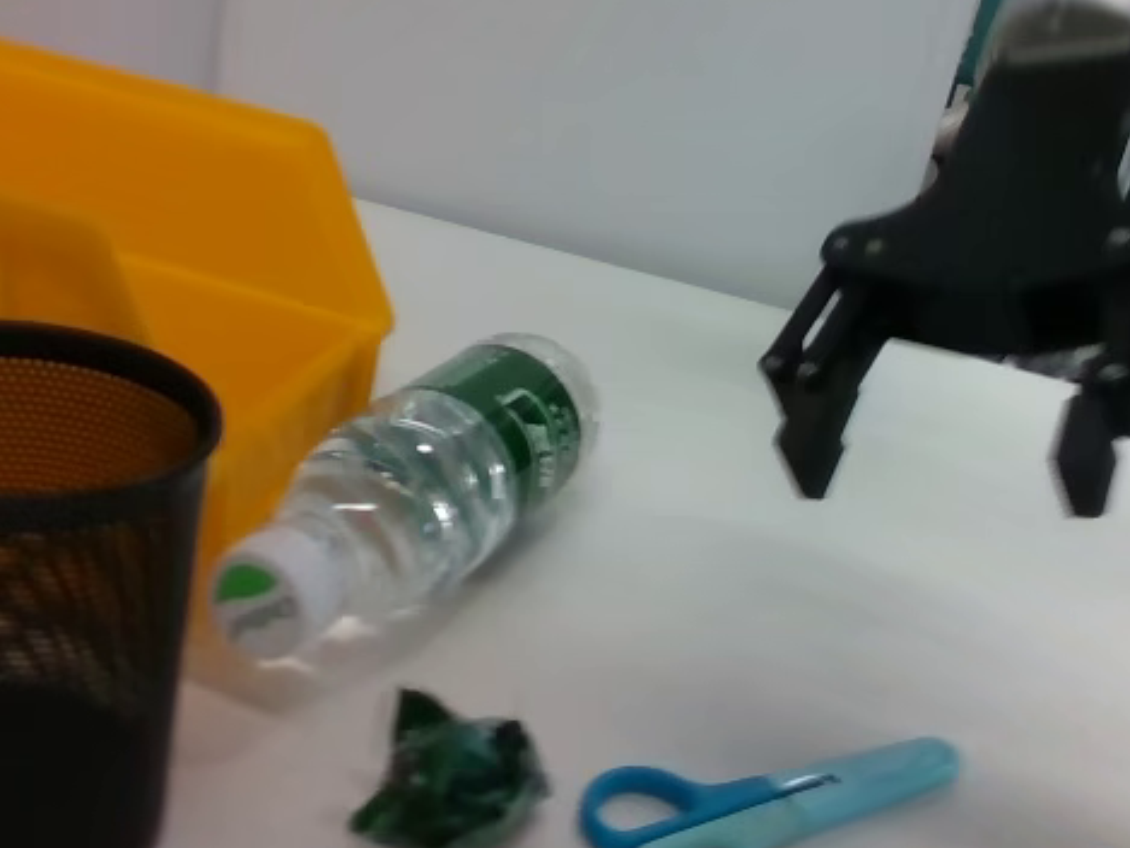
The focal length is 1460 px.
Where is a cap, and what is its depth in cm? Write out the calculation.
Position in the image: (278, 596)
Edges: (222, 633), (328, 553)
Size in pixels = √((328 - 222)² + (633 - 553)²) = 133 px
Physical size ≈ 3.4 cm
Depth = focal length × physical size / size in pixels = 1460 × 3.4 / 133 = 37.3 cm
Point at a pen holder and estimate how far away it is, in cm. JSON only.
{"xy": [42, 451], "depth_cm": 34.0}
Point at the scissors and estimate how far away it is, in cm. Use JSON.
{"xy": [738, 820], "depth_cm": 37.4}
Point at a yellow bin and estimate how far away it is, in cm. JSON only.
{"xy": [15, 138], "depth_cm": 49.9}
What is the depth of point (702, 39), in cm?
79.1
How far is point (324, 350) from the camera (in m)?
0.496
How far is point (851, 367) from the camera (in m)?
0.397
